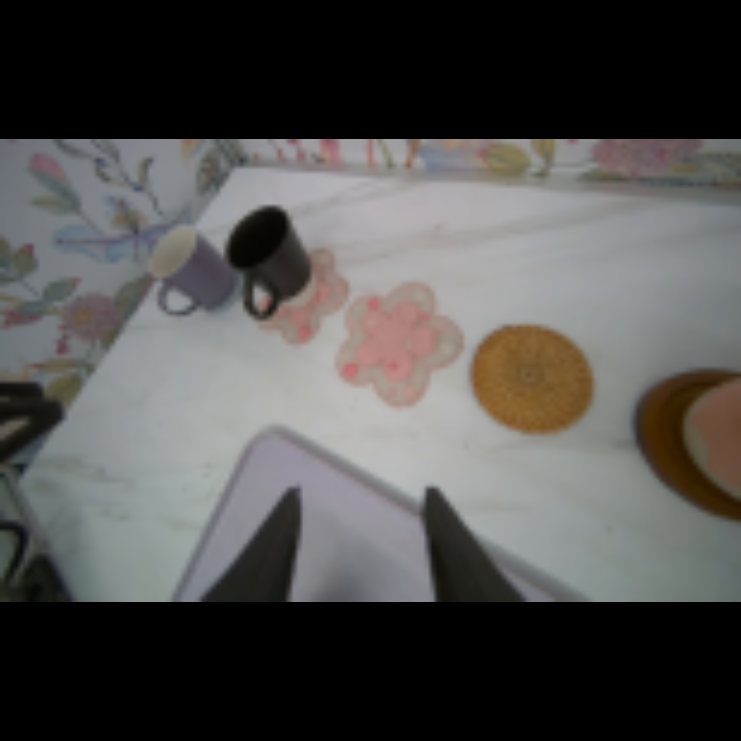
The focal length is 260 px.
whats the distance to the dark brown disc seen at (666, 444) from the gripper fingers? 0.273 m.
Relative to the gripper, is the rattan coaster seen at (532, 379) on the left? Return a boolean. False
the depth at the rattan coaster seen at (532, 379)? 0.260 m.
